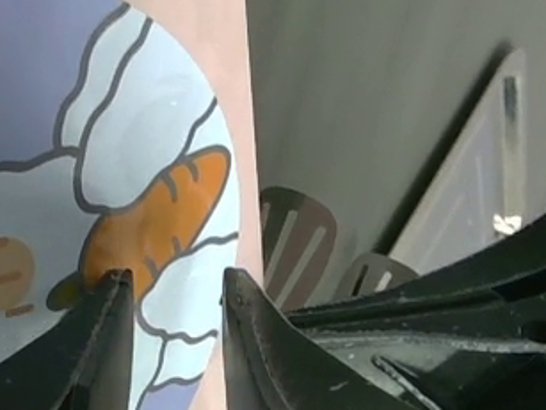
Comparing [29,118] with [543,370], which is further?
[543,370]

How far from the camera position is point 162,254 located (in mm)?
164

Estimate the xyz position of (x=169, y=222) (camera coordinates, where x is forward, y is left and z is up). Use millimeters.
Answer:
(161, 24, -4)

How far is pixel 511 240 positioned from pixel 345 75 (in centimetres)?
13.7

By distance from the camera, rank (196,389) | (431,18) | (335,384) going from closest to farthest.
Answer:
(335,384)
(196,389)
(431,18)

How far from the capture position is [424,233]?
20.11 inches

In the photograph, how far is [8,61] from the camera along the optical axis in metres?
0.11

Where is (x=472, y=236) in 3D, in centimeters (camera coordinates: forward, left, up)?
(62.0, -16.6, -2.7)

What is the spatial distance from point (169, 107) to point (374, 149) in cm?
26.7

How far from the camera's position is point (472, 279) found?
22.8 cm

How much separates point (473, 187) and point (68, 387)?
0.53m

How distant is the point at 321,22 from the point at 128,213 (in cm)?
18.9

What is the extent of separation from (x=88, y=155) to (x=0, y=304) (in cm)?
3.4

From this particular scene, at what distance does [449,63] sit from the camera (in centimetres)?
45.0

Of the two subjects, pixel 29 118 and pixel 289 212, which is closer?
pixel 29 118

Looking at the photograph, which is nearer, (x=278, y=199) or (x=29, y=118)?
(x=29, y=118)

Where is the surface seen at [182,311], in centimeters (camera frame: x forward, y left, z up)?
(18.1, 2.4, -2.8)

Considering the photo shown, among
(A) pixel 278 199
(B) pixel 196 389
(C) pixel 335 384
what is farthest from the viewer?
(A) pixel 278 199

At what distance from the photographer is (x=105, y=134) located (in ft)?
0.44

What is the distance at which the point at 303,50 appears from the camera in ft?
1.00

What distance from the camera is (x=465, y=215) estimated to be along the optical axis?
0.58m

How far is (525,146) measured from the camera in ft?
2.06

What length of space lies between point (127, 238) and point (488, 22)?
0.40 m
